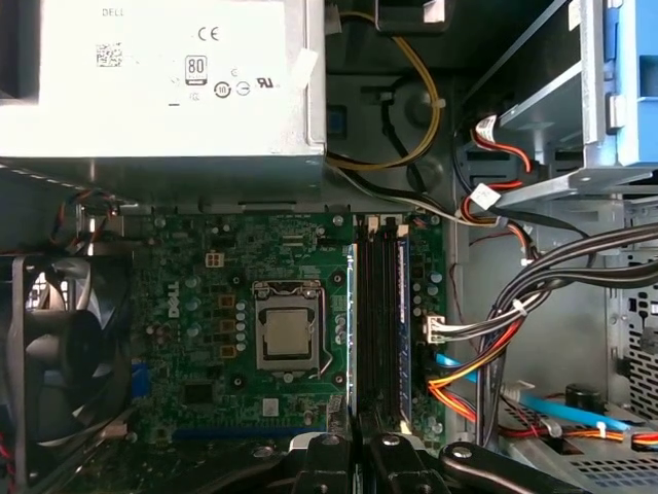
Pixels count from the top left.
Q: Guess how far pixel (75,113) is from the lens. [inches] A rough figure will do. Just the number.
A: 6
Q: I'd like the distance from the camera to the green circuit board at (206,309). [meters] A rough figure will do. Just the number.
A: 0.30
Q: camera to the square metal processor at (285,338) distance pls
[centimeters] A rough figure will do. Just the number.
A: 30
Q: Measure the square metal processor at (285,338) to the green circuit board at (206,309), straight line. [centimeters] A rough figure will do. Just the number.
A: 6
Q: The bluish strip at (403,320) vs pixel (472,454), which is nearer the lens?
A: pixel (472,454)
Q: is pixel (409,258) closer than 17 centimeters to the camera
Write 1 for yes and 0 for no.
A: 0
